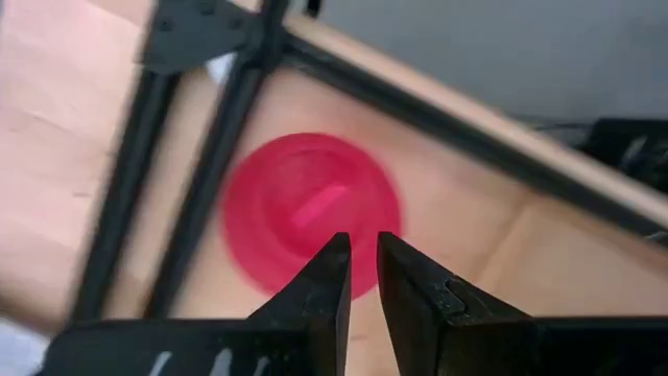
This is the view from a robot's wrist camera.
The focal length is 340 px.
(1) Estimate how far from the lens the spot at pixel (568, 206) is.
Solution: 24.6 centimeters
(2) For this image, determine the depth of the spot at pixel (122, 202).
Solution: 26.3 centimeters
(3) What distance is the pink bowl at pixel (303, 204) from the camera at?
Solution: 26.5 centimeters
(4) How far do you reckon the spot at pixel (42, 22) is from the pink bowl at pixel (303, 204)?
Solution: 24.2 centimeters
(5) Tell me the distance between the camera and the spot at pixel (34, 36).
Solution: 25.7 centimeters
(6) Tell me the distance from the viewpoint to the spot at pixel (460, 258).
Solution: 27.4 centimeters
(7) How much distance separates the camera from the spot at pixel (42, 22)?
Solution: 25.5 centimeters
